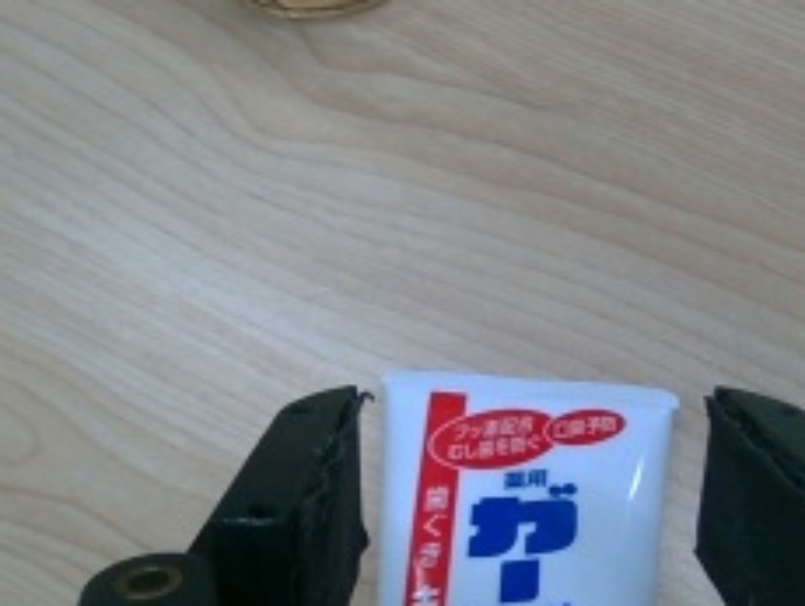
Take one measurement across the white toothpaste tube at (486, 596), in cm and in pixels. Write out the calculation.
Physical size ≈ 5.0 cm
Edges: (381, 592), (653, 604)
Size in pixels = √((653 − 381)² + (604 − 592)²) = 272 px
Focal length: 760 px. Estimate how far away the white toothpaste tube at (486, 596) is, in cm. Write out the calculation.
Distance from the camera = focal length × physical size ÷ size in pixels = 760 × 5.0 ÷ 272 = 14.0 cm
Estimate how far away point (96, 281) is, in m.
0.181
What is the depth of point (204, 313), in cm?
17.7
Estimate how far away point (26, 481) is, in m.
0.167
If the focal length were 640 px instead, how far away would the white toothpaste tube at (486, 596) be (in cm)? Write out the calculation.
Distance from the camera = focal length × physical size ÷ size in pixels = 640 × 5.0 ÷ 272 = 11.8 cm
